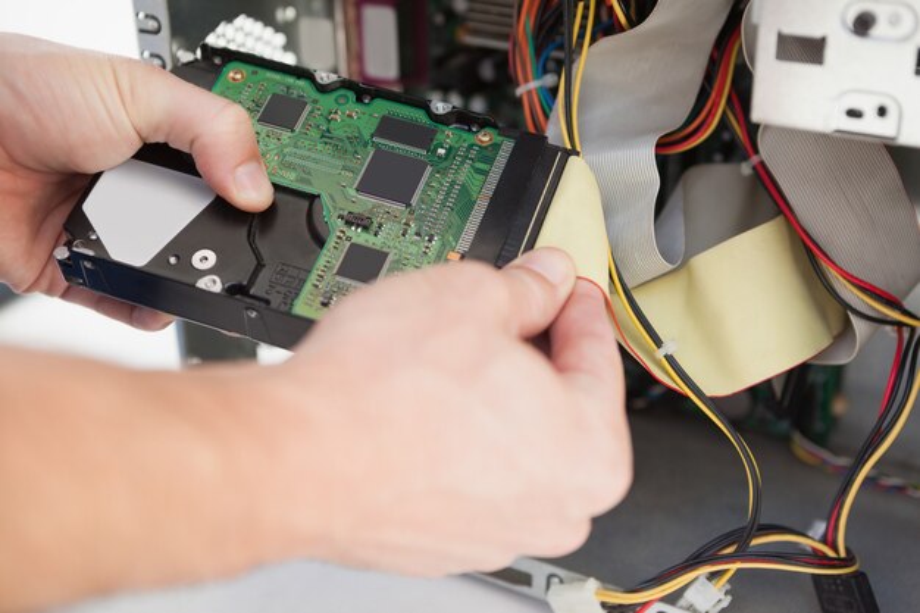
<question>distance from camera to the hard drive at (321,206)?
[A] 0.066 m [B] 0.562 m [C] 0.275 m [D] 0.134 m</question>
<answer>B</answer>
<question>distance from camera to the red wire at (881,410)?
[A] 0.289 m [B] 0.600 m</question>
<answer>B</answer>
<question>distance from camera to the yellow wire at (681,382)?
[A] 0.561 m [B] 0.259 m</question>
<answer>A</answer>
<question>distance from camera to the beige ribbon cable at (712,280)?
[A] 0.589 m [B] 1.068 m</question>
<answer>A</answer>
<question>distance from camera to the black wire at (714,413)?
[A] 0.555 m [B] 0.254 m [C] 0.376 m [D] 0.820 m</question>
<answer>A</answer>
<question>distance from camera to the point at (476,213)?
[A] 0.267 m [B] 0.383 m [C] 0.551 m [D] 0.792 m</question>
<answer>C</answer>
